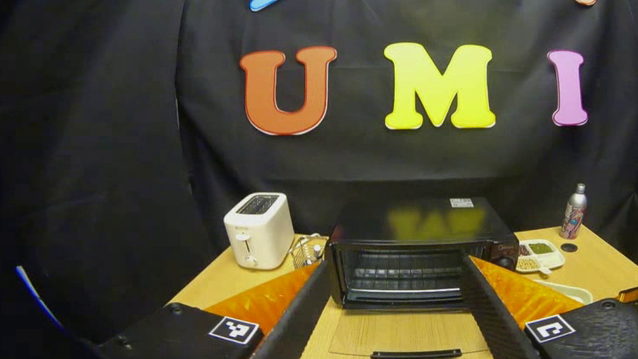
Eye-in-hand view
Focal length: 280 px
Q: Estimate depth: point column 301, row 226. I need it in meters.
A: Approx. 0.834 meters.
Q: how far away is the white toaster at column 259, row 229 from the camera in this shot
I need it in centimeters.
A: Approx. 58.0 centimeters.
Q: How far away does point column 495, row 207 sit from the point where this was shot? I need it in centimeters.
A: Approx. 68.9 centimeters.
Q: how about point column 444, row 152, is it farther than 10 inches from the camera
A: Yes.
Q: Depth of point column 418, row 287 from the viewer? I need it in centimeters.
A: Approx. 46.5 centimeters.
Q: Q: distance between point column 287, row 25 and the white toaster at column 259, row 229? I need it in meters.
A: Approx. 0.650 meters.
